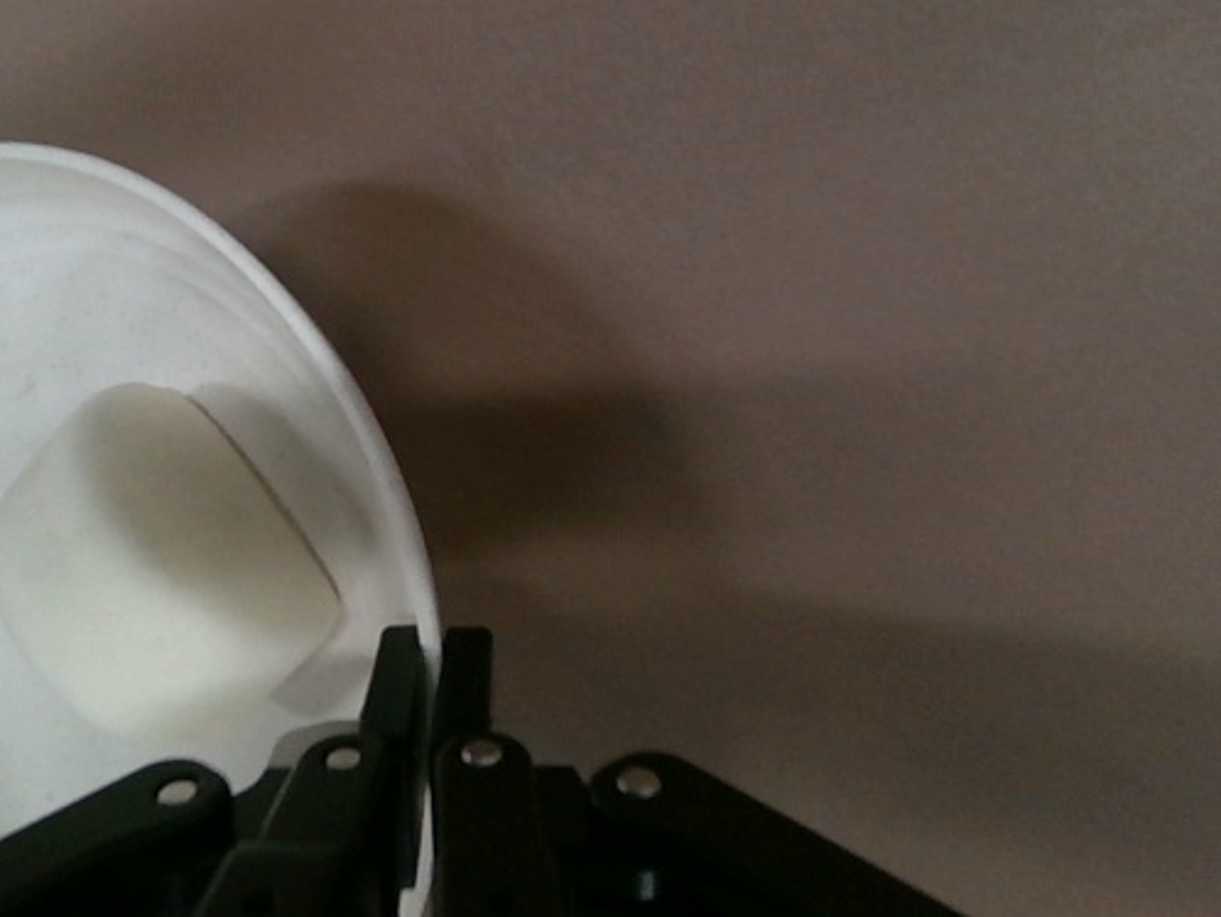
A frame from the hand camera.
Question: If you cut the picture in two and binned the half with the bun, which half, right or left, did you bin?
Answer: Left.

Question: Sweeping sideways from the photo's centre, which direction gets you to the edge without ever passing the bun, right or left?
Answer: Right.

